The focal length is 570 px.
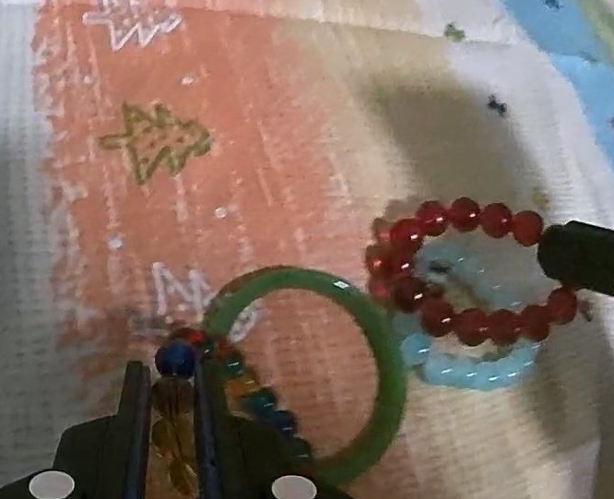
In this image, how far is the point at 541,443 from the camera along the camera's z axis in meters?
0.212

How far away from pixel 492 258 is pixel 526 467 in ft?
0.297

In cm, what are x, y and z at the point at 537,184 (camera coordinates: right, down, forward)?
(12.5, -3.3, 28.4)

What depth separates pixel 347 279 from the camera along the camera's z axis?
20.7 cm

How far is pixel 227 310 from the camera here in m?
0.182

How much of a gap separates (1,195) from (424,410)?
165mm

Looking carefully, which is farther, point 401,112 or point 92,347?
point 401,112

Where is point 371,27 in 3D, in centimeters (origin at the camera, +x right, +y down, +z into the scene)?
(3.9, -11.8, 28.9)

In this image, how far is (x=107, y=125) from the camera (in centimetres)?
19.4

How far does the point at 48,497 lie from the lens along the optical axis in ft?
0.227

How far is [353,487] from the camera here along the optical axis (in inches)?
6.82

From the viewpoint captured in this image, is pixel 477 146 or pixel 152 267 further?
pixel 477 146

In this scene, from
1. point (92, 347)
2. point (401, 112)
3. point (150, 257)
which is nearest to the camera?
point (92, 347)

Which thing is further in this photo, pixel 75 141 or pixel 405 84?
pixel 405 84

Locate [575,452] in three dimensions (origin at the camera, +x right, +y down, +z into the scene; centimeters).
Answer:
(12.1, 8.5, 21.6)

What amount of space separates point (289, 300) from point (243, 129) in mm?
72

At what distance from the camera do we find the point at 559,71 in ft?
1.157

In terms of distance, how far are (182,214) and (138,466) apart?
118mm

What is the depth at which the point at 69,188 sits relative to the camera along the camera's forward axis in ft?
0.580

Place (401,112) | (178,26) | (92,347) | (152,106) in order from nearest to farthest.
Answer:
(92,347) < (152,106) < (178,26) < (401,112)

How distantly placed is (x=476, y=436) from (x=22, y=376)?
160 mm

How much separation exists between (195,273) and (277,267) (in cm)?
3.0

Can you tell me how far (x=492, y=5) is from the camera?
35.9 cm
